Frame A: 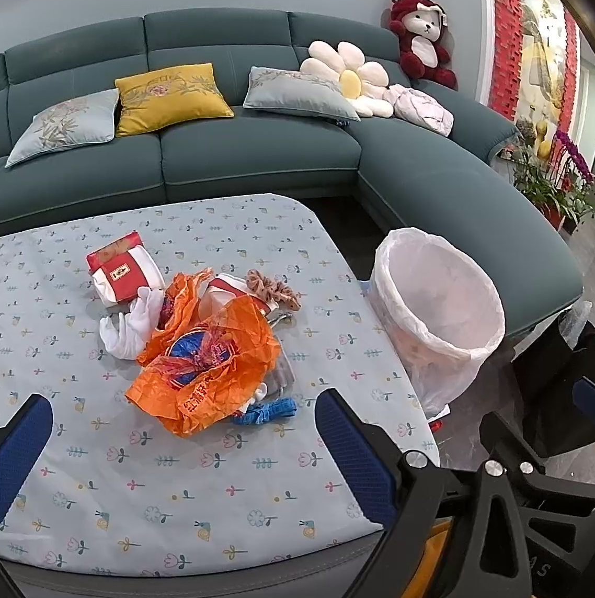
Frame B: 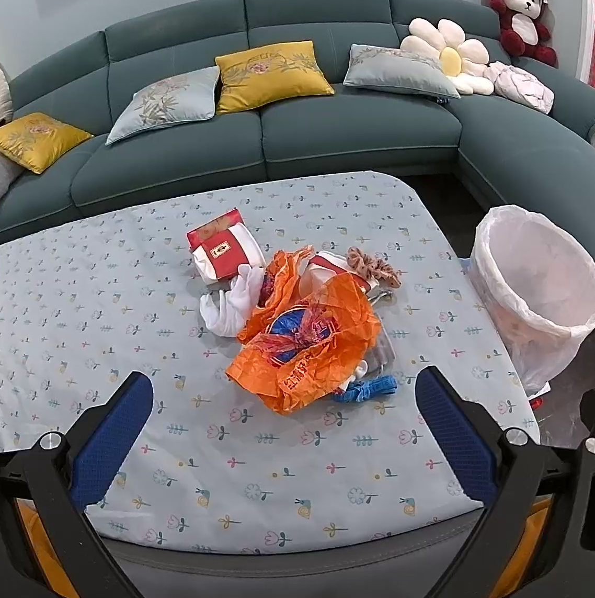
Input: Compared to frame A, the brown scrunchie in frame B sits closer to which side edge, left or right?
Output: right
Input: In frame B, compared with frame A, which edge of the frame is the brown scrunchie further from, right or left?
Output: left
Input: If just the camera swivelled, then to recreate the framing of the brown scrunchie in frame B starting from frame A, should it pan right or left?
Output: left
